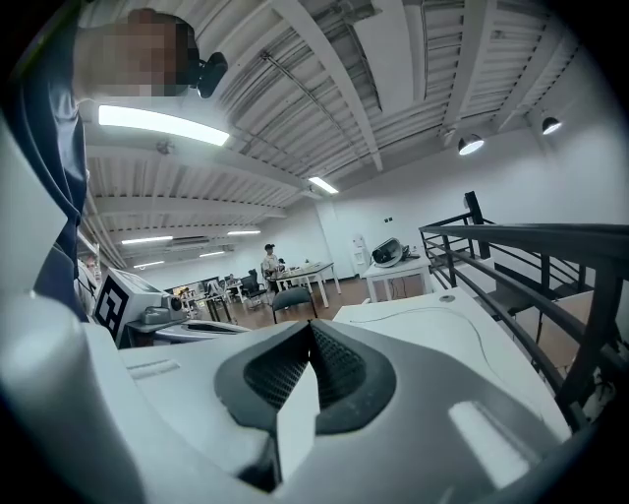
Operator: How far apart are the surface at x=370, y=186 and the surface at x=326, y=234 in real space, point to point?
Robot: ~1.8 m
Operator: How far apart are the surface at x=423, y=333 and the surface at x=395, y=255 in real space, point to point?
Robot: ~1.1 m
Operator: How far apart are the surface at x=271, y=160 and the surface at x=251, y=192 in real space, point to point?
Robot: ~1.2 m
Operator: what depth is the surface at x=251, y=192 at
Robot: ~3.3 m
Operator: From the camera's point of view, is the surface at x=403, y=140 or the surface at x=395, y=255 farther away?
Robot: The surface at x=403, y=140
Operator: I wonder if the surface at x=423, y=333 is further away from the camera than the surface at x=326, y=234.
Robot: No
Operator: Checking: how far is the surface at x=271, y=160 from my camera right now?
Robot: ~2.5 m
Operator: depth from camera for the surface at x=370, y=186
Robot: ~3.6 m
